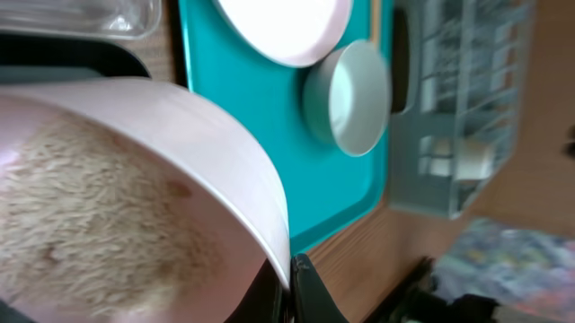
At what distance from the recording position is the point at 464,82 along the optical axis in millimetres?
386

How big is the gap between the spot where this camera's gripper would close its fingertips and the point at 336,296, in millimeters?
373

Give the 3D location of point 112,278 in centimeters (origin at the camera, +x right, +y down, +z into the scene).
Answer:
(-8.2, 5.4, 13.6)

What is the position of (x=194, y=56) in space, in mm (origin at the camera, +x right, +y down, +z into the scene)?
(-70, -80, 218)

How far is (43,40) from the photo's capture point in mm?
145

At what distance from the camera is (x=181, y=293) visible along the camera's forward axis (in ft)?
0.456

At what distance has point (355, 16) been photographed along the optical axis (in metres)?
0.360

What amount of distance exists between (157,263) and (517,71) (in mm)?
886

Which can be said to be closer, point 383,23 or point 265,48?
point 265,48

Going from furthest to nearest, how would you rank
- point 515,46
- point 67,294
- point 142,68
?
point 515,46 > point 142,68 > point 67,294

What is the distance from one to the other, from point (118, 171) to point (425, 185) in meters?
0.438

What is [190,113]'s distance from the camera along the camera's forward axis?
90 mm

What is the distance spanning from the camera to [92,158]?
115 mm

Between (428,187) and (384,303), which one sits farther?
(384,303)

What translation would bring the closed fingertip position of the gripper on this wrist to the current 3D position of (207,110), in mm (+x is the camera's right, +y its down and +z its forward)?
(-26, -51, 4)

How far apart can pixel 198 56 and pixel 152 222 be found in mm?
141

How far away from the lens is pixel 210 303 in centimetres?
13.3

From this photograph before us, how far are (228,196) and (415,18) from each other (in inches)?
17.24

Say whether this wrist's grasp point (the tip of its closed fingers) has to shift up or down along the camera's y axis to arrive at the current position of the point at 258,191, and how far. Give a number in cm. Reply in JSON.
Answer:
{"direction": "up", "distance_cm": 2.5}

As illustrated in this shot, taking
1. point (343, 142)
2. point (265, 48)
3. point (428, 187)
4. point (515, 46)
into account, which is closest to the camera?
point (265, 48)

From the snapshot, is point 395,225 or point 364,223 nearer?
point 364,223

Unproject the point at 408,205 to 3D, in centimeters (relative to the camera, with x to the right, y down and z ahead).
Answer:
(19.8, 7.1, 48.0)

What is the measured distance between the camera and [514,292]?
0.936 metres

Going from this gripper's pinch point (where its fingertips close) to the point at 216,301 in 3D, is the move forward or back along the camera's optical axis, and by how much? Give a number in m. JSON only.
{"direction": "forward", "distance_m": 0.036}

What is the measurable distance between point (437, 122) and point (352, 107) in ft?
0.478

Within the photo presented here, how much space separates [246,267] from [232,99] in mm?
164

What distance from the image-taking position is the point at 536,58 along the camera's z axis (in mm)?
778
